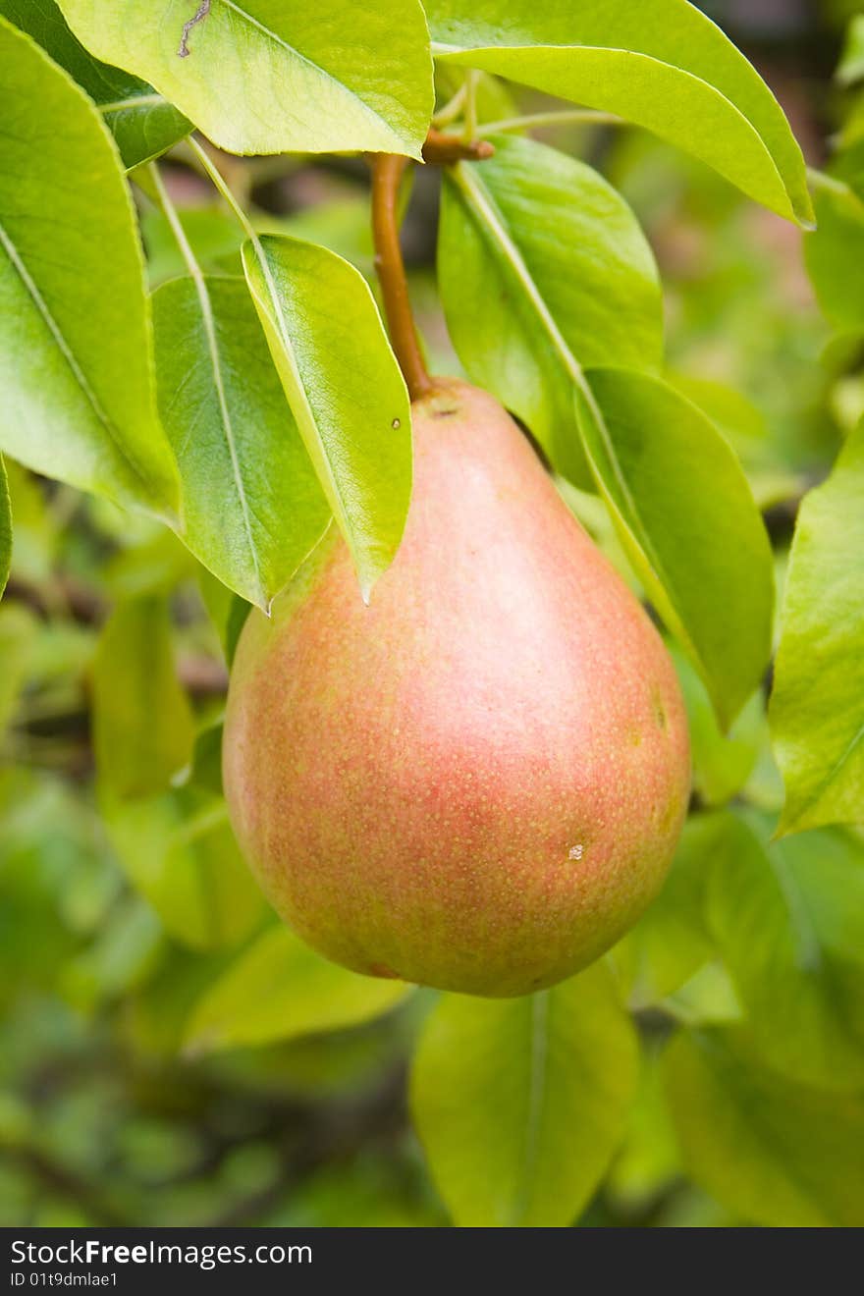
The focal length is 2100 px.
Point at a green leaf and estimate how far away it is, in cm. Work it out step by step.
Position in the image: (682, 525)
Edge pixels: (618, 369), (753, 688)
Apparent size = sqrt((753 - 618)**2 + (688 - 369)**2) = 346 px
True size ~ 5.8 cm
Distance from the camera = focal length * true size / apparent size = 2100 * 5.8 / 346 = 35.2 cm
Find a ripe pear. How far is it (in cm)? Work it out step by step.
Position in the image: (458, 732)
Edge pixels: (447, 987), (473, 390)
Apparent size = sqrt((473 - 447)**2 + (987 - 390)**2) = 598 px
True size ~ 9.0 cm
Distance from the camera = focal length * true size / apparent size = 2100 * 9.0 / 598 = 31.6 cm
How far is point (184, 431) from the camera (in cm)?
31.5
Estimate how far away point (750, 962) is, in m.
0.403
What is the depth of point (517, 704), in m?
0.309
